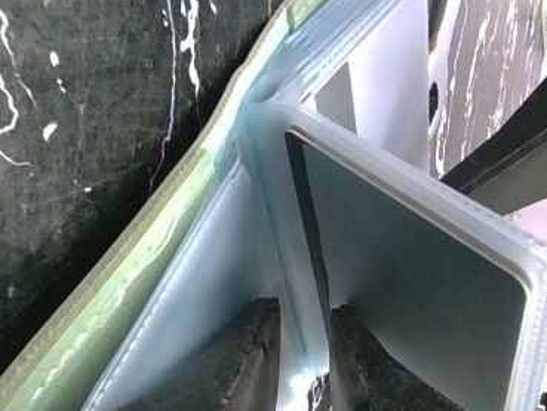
The distance from the camera to the green cover at pixel column 137, row 270 is 0.091 m.
The photo places the spot at column 408, row 233 at a depth of 0.105 m.
Measured from the camera, the spot at column 191, row 5 is 0.108 m away.
Between the green cover at pixel column 137, row 270 and the spot at column 178, row 269, the distance is 0.009 m.
The distance from the camera to the spot at column 214, row 346 is 0.111 m.
The camera's distance to the spot at column 355, row 294 comes out to 0.132 m.
The spot at column 178, row 269 appears at a camera distance of 0.098 m.
The spot at column 317, row 21 is farther from the camera than the spot at column 323, row 181 by 0.021 m.
